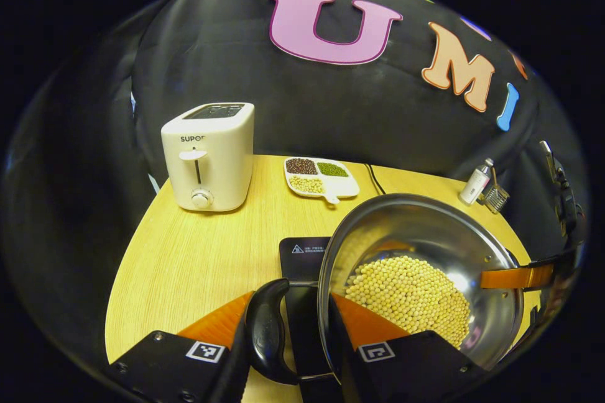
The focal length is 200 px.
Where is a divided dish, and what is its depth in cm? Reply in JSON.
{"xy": [319, 177], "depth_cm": 41.6}
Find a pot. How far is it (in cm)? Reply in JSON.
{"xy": [423, 234], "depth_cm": 20.8}
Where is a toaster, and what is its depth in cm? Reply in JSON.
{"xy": [210, 156], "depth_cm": 23.3}
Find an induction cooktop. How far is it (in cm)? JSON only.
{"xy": [304, 258], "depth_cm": 21.5}
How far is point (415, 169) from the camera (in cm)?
57.1
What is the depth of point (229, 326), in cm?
8.8
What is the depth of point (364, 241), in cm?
19.2
